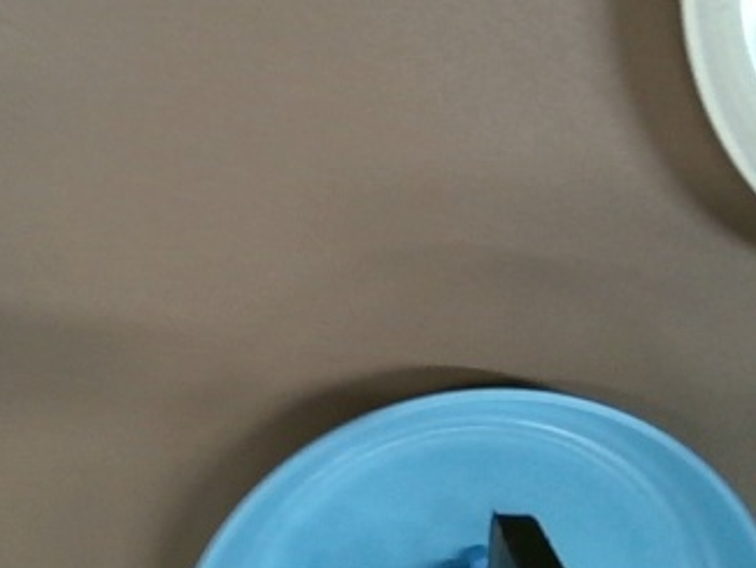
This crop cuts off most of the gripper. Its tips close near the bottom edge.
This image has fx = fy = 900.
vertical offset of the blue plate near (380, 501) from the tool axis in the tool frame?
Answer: Shift 4.3 cm down.
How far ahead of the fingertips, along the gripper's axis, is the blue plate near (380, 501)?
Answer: Still 12.9 cm.
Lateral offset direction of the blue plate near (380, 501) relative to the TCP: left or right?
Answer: Right, I think.
